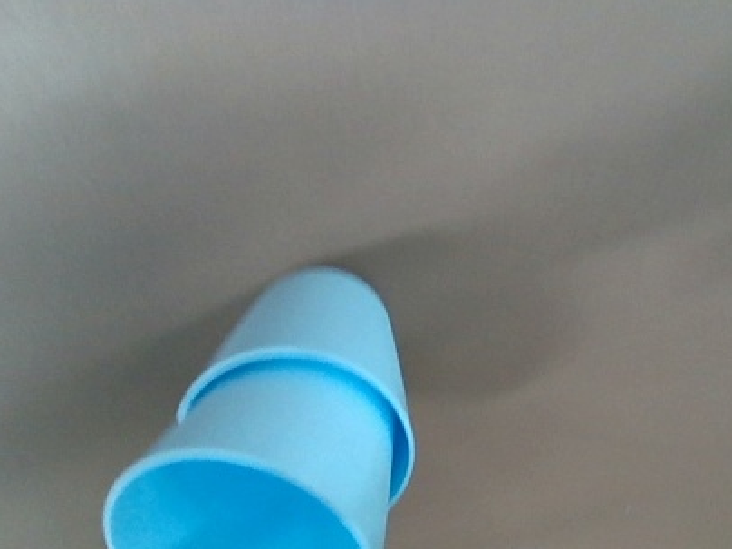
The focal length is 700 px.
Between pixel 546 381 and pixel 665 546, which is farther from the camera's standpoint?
pixel 665 546

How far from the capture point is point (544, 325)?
0.951 feet

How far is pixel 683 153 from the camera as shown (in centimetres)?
25.5

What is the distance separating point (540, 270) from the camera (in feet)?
0.916

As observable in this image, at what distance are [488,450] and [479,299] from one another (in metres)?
0.079

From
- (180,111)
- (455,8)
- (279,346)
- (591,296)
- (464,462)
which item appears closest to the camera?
(279,346)

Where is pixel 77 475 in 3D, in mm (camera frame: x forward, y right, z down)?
(332, -136, 95)

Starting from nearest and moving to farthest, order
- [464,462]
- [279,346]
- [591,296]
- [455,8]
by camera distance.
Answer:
[279,346]
[455,8]
[591,296]
[464,462]

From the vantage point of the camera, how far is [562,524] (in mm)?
338

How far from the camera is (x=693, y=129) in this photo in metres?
0.251

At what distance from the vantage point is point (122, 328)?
0.975 ft

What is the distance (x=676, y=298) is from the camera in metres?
0.280

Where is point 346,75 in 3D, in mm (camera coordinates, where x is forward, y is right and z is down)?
(252, -6, -70)

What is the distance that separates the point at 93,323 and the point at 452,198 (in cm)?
15.7

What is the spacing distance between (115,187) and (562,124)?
0.551 ft

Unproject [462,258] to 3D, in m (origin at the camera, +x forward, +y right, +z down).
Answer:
(0.279, 0.039, -0.006)

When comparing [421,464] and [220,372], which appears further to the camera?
[421,464]

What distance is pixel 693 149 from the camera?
25.4 cm

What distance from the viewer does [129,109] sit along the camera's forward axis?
0.854 feet

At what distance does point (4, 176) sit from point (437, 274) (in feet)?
0.552

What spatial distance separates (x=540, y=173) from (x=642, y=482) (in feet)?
0.542

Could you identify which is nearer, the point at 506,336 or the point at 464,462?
the point at 506,336

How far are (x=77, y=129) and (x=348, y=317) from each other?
0.123 metres
